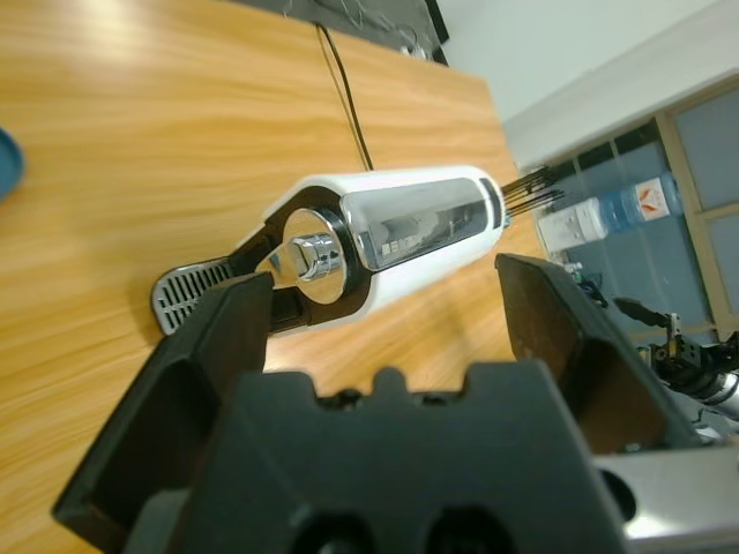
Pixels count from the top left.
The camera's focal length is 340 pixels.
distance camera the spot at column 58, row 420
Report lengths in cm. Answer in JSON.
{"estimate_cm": 24.9}

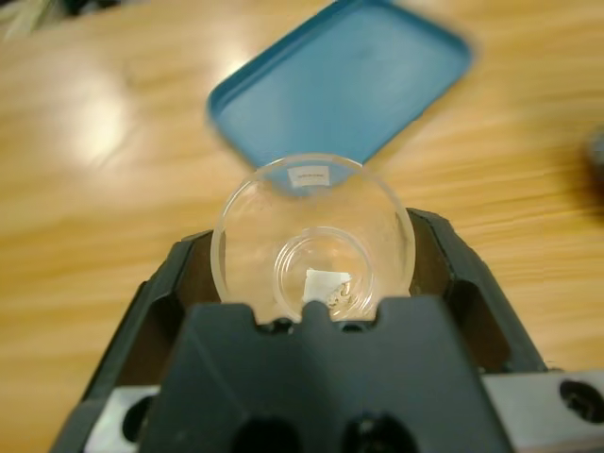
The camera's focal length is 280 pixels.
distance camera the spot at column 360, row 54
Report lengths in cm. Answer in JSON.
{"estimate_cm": 29.3}

